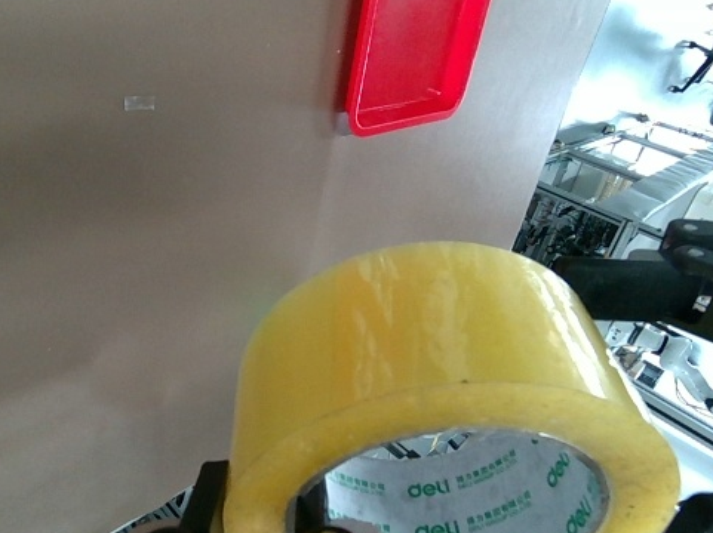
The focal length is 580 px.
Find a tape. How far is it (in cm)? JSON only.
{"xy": [454, 356], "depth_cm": 11.7}
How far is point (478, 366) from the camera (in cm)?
11.5
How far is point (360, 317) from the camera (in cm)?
13.3
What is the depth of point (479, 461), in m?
0.194
